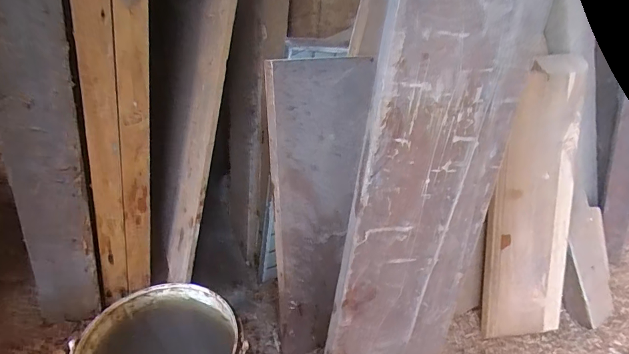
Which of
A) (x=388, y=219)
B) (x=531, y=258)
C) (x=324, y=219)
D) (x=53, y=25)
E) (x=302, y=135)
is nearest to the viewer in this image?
(x=53, y=25)

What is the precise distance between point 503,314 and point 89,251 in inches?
26.77

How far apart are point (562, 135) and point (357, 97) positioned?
339 millimetres

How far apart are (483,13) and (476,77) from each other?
6.5 centimetres

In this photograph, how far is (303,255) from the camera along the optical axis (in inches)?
22.42

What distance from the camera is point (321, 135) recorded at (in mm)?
513

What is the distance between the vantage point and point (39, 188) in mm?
447

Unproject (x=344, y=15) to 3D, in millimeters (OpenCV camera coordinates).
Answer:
(54, -288, 678)

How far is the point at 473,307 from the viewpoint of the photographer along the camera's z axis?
719 mm

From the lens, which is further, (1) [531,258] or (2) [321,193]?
(1) [531,258]

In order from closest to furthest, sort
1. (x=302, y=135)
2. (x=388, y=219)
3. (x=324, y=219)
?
(x=388, y=219) → (x=302, y=135) → (x=324, y=219)

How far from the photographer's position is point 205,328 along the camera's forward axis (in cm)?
75.9

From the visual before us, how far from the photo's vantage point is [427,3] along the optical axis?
14.37 inches

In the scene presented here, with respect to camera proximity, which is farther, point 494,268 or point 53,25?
point 494,268

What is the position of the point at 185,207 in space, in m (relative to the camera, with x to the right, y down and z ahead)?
(-0.198, 0.047, 0.584)

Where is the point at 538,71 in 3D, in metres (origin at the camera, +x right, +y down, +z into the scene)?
(0.339, -0.160, 0.575)

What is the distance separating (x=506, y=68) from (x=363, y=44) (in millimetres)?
233

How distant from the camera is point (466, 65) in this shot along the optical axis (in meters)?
0.405

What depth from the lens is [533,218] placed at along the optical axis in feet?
2.074

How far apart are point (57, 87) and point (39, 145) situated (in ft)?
0.250

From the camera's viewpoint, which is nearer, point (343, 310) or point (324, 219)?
point (343, 310)

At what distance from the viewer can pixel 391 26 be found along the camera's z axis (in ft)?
1.244

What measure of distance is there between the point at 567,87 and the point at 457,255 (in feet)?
1.069
